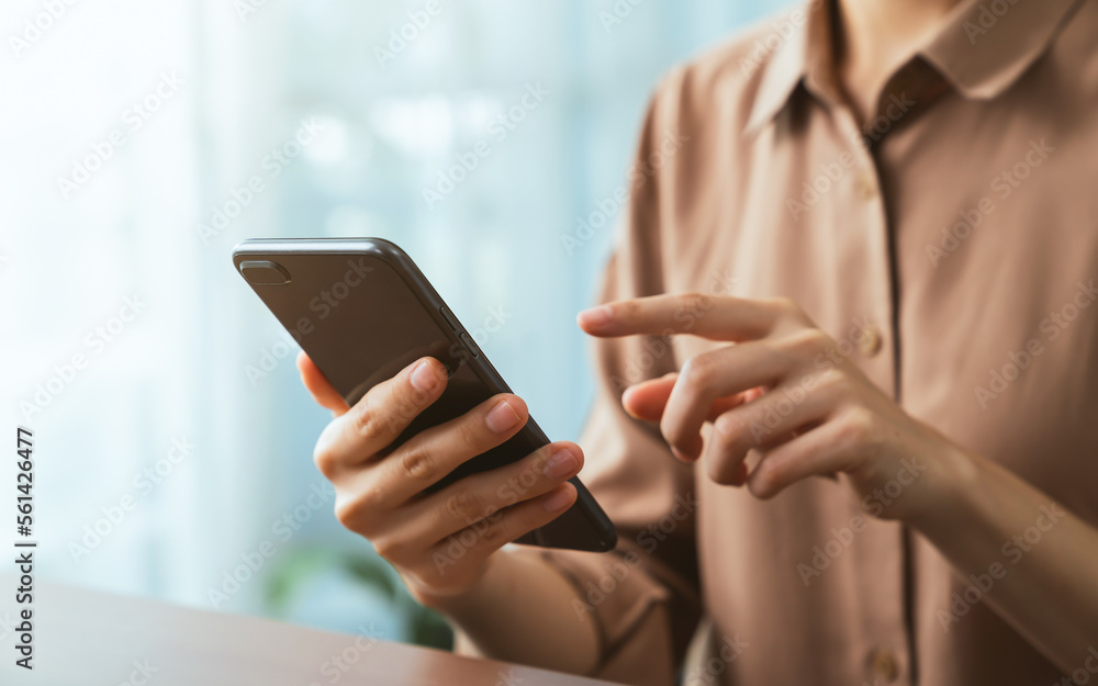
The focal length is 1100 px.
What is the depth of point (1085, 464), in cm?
45.6
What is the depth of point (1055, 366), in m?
0.454
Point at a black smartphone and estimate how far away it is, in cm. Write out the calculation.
Position in the image: (388, 337)
Edges: (243, 242), (615, 541)
Size in the image = sqrt((615 - 243)^2 + (541 - 242)^2) = 477 px
Actual size: about 15.2 cm
Distance from the camera = focal length * actual size / size in the image = 1100 * 15.2 / 477 = 35.1 cm
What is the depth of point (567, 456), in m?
0.354
